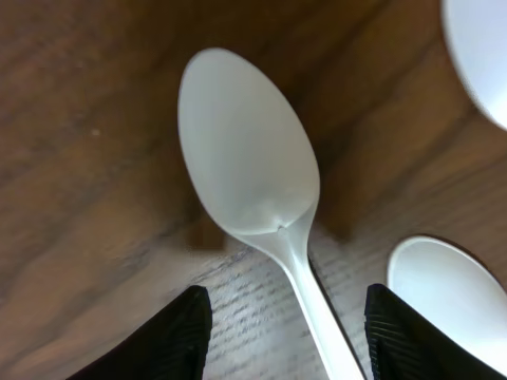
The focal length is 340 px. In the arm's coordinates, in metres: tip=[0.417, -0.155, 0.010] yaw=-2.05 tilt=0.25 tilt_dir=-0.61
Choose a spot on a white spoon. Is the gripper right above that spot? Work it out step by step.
White spoon: at (246, 146)
Spot straight below the gripper: (280, 281)
Gap right in the picture ≈ -0.011 m
Gap up in the picture ≈ 0.044 m
Picture right, in the arm's axes = (cos(yaw), sin(yaw)) = (cos(-2.05), sin(-2.05)) = (-0.461, -0.887)
Picture up, in the arm's axes = (-sin(yaw), cos(yaw)) = (0.887, -0.461)
Move = gap right × picture right + gap up × picture up = -0.011 × (-0.461, -0.887) + 0.044 × (0.887, -0.461) = (0.044, -0.011) m
Target = tip + move = (0.417, -0.155) + (0.044, -0.011) = (0.461, -0.166) m
Distance to move = √(0.044² + (-0.011)²) = 0.045 m
Lined up (within 0.02 m)? 0.045 ≥ 0.02, so no
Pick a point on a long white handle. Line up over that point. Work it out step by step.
Long white handle: at (340, 363)
Spot straight below the gripper: (280, 281)
Gap right in the picture ≈ 0.022 m
Gap up in the picture ≈ -0.033 m
Picture right, in the arm's axes = (cos(yaw), sin(yaw)) = (cos(-2.05), sin(-2.05)) = (-0.461, -0.887)
Picture up, in the arm's axes = (-sin(yaw), cos(yaw)) = (0.887, -0.461)
Move = gap right × picture right + gap up × picture up = 0.022 × (-0.461, -0.887) + (-0.033) × (0.887, -0.461) = (-0.039, -0.004) m
Target = tip + move = (0.417, -0.155) + (-0.039, -0.004) = (0.378, -0.159) m
Distance to move = √((-0.039)² + (-0.004)²) = 0.039 m
Already lined up (within 0.02 m)? 0.039 ≥ 0.02, so no
